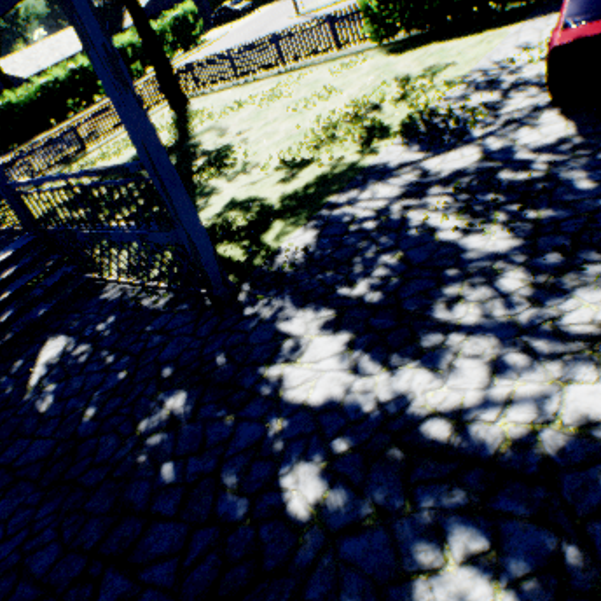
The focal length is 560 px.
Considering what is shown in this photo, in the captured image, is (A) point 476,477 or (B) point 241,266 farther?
(B) point 241,266

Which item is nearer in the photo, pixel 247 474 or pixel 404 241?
pixel 247 474

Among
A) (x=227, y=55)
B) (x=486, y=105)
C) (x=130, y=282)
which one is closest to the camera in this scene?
(x=130, y=282)

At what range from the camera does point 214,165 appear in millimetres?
13139

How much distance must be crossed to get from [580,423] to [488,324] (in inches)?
54.6

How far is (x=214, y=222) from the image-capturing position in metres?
10.0

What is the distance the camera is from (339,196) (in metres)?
9.11

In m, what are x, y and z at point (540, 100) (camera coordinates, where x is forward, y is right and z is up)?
(9.38, 3.74, 3.17)

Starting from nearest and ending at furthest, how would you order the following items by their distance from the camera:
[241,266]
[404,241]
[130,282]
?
[404,241] → [241,266] → [130,282]

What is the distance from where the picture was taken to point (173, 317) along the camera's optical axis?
770 centimetres

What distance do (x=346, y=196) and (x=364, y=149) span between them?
6.38 feet

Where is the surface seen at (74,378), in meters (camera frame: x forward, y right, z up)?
(7.25, -3.07, -1.05)

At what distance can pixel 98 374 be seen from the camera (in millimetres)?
7103

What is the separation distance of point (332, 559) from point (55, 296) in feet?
23.6

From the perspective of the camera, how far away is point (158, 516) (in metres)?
4.74

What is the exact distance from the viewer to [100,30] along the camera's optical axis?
19.0 feet

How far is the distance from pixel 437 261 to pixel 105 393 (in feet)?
13.9

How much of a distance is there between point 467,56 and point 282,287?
8.70 metres

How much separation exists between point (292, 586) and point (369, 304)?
10.6 feet

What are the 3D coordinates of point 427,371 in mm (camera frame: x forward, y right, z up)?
(5142, 1104, -633)

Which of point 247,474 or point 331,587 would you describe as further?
point 247,474

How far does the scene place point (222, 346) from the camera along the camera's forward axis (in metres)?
6.63

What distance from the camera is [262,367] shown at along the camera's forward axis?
237 inches
